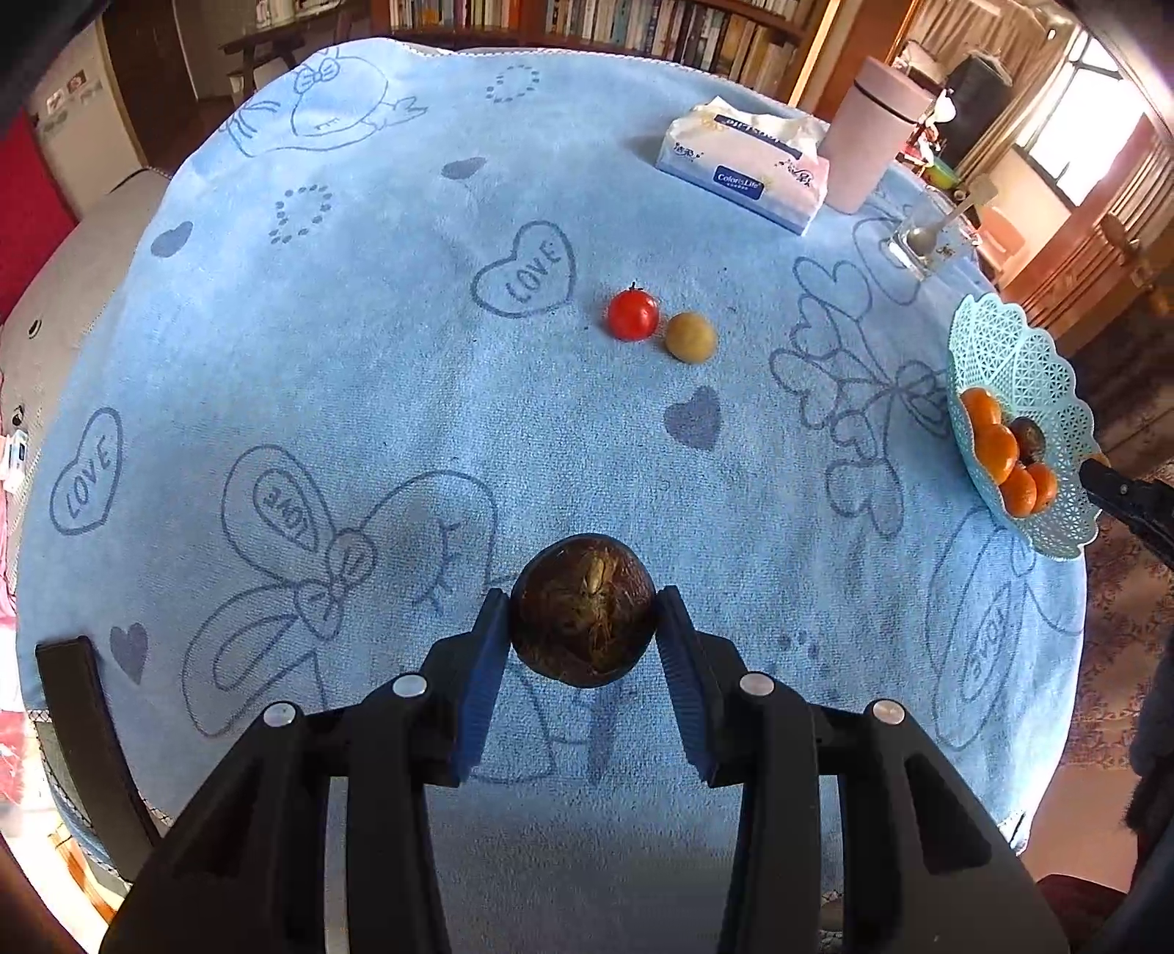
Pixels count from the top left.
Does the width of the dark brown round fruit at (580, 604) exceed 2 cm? Yep.
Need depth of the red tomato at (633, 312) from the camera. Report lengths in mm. 213 mm.
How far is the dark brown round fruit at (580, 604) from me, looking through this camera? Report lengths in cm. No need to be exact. 10 cm.
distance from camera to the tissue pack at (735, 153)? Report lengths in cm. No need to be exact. 25 cm.
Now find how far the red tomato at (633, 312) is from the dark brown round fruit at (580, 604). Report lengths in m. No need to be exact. 0.16 m.
